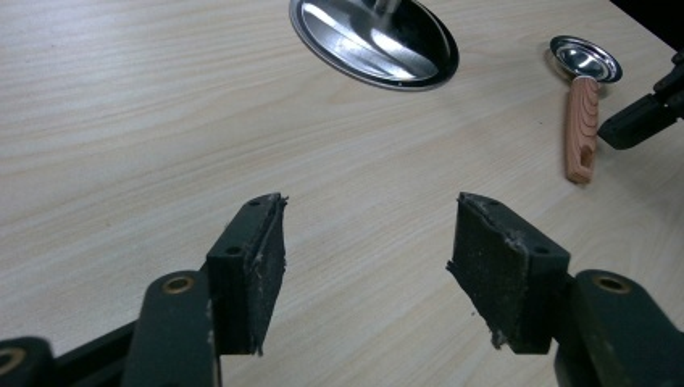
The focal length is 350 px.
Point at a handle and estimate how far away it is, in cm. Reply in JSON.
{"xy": [583, 100], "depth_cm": 30.7}
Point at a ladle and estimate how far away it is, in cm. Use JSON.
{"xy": [584, 60], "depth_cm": 35.2}
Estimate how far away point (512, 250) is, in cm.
7.4
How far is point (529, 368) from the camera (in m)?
0.17
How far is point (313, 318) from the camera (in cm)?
15.6
